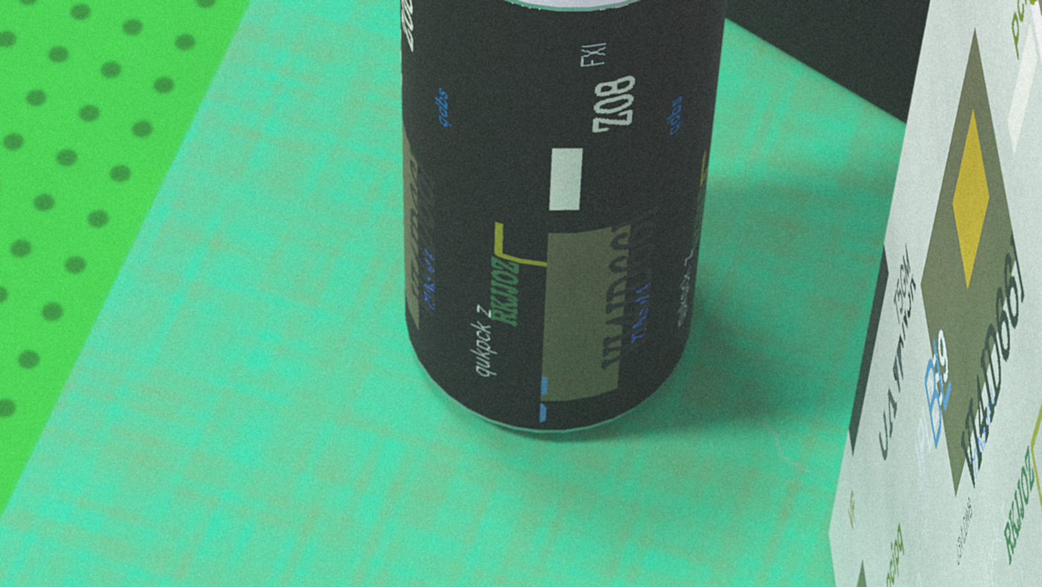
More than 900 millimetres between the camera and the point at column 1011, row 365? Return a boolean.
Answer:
false
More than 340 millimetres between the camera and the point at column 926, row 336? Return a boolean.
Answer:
true
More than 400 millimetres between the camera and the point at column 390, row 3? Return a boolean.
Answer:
true
